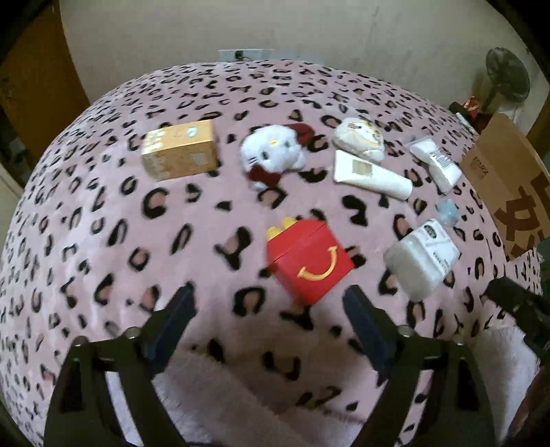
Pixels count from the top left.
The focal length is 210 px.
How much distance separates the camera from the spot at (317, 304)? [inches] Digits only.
6.9
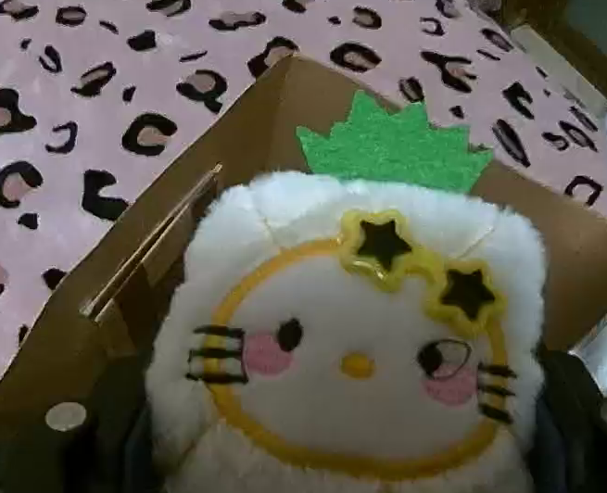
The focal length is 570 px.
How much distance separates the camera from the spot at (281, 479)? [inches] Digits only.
3.2
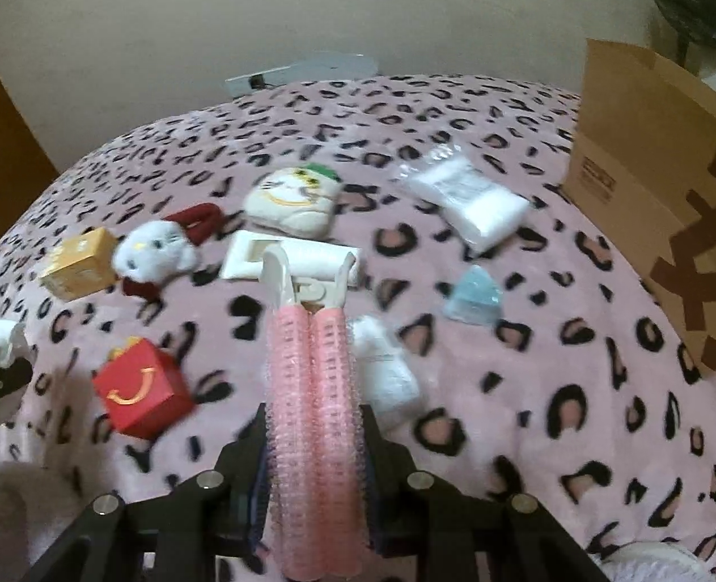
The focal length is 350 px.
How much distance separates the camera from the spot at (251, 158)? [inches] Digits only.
14.8
